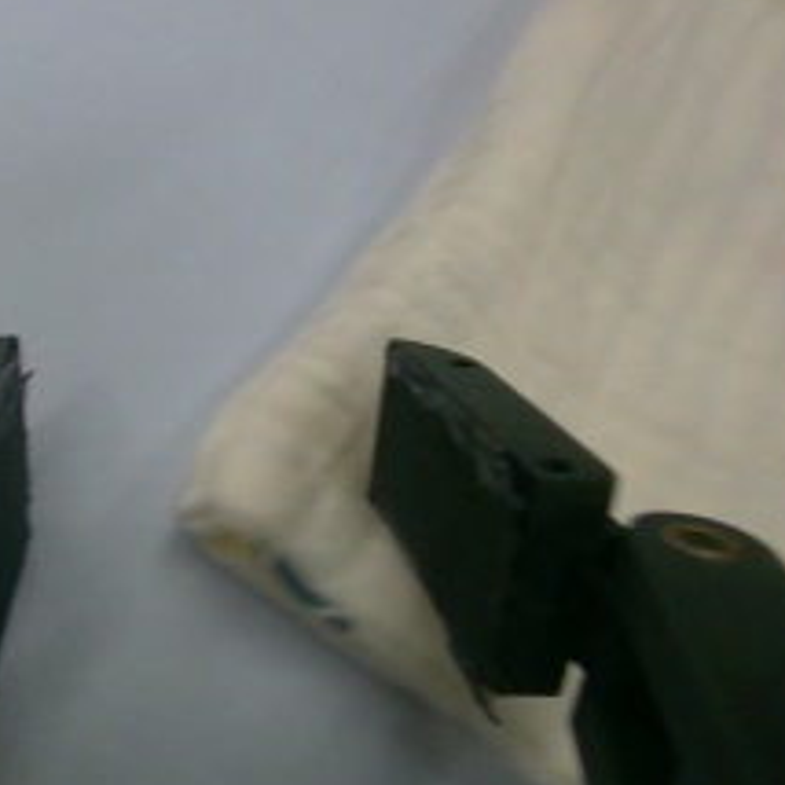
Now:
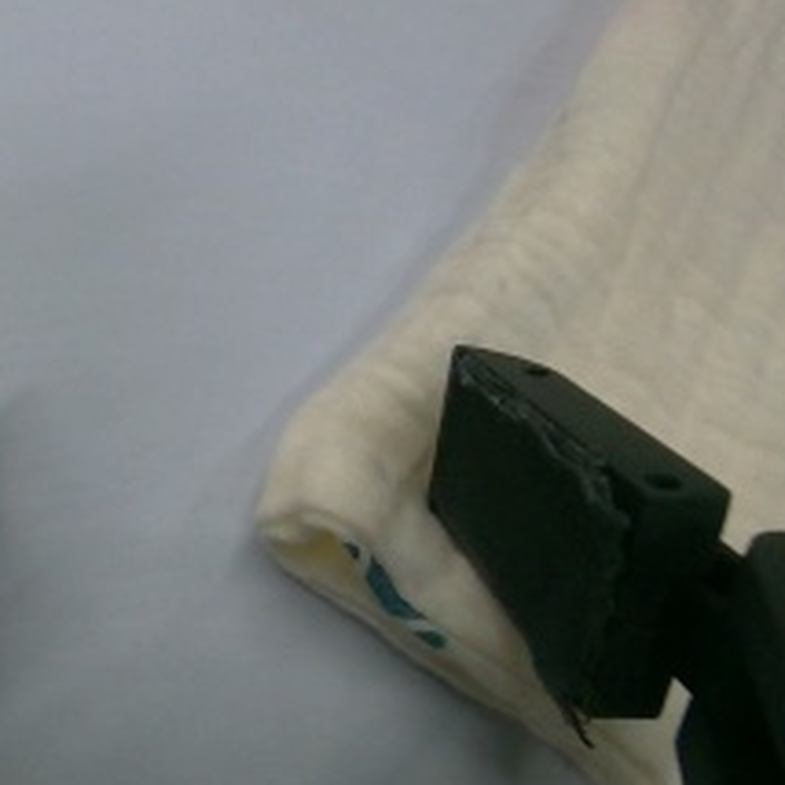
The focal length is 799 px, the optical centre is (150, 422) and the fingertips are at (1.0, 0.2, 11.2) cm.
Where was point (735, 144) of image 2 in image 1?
[657, 129]
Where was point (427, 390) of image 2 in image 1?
[350, 380]
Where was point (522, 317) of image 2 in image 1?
[440, 307]
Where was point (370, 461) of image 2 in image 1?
[289, 450]
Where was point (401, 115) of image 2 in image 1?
[338, 109]
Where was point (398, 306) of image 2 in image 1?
[323, 298]
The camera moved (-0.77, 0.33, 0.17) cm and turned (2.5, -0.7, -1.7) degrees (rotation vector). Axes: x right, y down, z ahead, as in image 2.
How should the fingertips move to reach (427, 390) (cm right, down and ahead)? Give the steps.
Same point in image 1: (350, 380)
Lens distortion: small
With the camera's turn undone = (350, 380) rotated by (-2.5, 0.7, 1.7) degrees = (361, 421)
Disparity in x = 361 − 427 = -66 px
Pixels from centre = 361 − 150 = 211 px
Depth = (focal length × move right − pixels from centre × move ahead) ÷ disparity = (799 × (-0.77) − 211 × 0.17) ÷ (-66) = (-615.23 − 35.87) ÷ (-66) = -651.1 ÷ (-66) = 9.9 cm
Right of the camera = (x − centre x) × depth ÷ focal length = (427 − 150) × 9.9 ÷ 799 = 3.4 cm
Down from the camera = (y − centre y) × depth ÷ focal length = (390 − 422) × 9.9 ÷ 799 = -0.4 cm
Offset = (right, down, depth) − fingertips = (3.4, -0.4, 9.9) − (1.0, 0.2, 11.2) = (2.4, -0.6, -1.3) cm
Between the fingers? maybe
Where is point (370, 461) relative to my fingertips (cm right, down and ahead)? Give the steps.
Same point in image 1: (289, 450)
Lens distortion: small
With the camera's turn undone = (289, 450) rotated by (-2.5, 0.7, 1.7) degrees = (298, 489)
Disparity in x = 298 − 370 = -72 px
Pixels from centre = 298 − 150 = 148 px
Depth = (focal length × move right − pixels from centre × move ahead) ÷ disparity = (799 × (-0.77) − 148 × 0.17) ÷ (-72) = (-615.23 − 25.16) ÷ (-72) = -640.39 ÷ (-72) = 8.9 cm
Right of the camera = (x − centre x) × depth ÷ focal length = (370 − 150) × 8.9 ÷ 799 = 2.5 cm
Down from the camera = (y − centre y) × depth ÷ focal length = (461 − 422) × 8.9 ÷ 799 = 0.4 cm
Offset = (right, down, depth) − fingertips = (2.5, 0.4, 8.9) − (1.0, 0.2, 11.2) = (1.5, 0.2, -2.3) cm
Between the fingers? yes
